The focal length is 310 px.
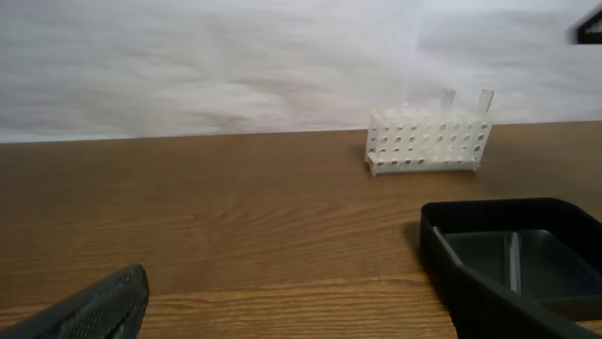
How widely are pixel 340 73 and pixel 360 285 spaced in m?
0.412

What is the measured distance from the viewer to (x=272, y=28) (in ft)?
1.753

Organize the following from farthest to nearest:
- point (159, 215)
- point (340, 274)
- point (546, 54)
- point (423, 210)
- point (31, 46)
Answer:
point (546, 54) > point (31, 46) > point (159, 215) > point (423, 210) > point (340, 274)

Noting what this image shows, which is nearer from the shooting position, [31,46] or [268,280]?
[268,280]

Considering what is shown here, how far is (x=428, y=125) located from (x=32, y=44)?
0.658 metres

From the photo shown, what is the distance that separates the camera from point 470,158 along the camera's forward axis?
497 millimetres

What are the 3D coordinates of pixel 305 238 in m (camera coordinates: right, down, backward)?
(0.005, 0.082, -0.364)

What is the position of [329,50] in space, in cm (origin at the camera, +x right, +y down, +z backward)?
(5.1, -21.8, -56.7)

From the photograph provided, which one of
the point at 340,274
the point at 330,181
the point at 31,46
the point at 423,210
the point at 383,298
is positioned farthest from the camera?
the point at 31,46

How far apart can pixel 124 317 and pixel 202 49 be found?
53.4cm

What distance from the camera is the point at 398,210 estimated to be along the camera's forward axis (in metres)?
0.412

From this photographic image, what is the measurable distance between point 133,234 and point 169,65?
0.321 meters

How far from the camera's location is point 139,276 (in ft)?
0.305

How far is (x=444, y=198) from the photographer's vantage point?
0.436 metres

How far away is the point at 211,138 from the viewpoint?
0.615m

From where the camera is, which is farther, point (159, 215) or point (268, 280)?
point (159, 215)

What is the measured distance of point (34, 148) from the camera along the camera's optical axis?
0.572 metres

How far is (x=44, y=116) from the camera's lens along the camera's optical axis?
56.8 centimetres

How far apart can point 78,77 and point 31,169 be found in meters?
0.177

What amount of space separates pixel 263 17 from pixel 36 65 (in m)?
0.404

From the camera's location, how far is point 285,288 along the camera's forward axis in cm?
30.1

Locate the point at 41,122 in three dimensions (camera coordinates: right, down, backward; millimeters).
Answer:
(-497, -89, -574)
